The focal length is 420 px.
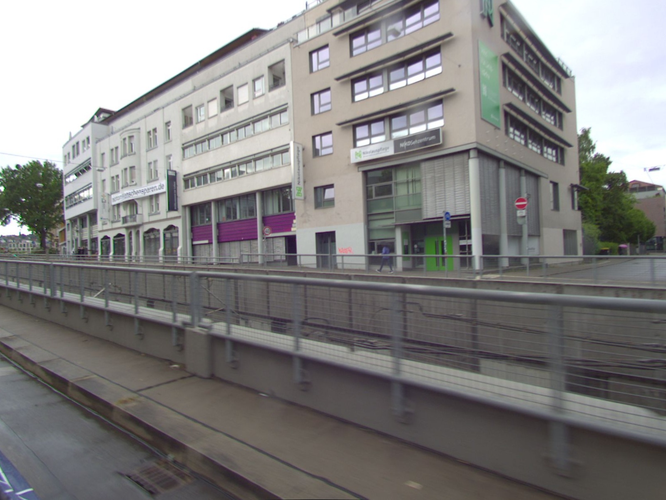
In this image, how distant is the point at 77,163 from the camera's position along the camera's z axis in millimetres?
58955

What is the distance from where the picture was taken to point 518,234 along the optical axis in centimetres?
2808

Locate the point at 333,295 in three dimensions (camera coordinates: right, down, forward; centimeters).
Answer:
(1, 145, 1370)

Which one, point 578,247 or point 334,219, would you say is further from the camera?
point 578,247

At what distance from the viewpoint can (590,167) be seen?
57.4 meters

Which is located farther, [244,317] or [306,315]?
[244,317]

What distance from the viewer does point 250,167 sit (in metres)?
38.0

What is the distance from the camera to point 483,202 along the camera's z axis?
23.7 meters

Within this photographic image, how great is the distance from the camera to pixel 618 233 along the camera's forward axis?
65384mm

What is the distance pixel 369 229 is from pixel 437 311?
16.4m

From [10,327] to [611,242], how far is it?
75934 mm

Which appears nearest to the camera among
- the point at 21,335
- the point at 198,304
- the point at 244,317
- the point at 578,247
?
the point at 21,335

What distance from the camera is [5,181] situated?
2887 inches

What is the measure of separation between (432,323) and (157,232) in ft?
132

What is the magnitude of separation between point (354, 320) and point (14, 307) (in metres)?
8.98

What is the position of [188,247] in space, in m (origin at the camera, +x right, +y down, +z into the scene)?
(-14.43, -0.23, 40.95)

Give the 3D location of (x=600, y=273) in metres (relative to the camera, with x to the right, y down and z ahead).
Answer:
(5.82, 0.51, 9.24)

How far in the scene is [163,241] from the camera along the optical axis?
43.3 m

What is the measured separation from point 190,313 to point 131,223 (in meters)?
33.7

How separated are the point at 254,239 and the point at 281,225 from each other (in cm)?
349

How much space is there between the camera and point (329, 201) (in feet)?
96.0

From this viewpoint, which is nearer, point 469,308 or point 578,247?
point 469,308

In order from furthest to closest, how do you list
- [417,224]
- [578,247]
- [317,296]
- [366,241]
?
1. [578,247]
2. [366,241]
3. [417,224]
4. [317,296]
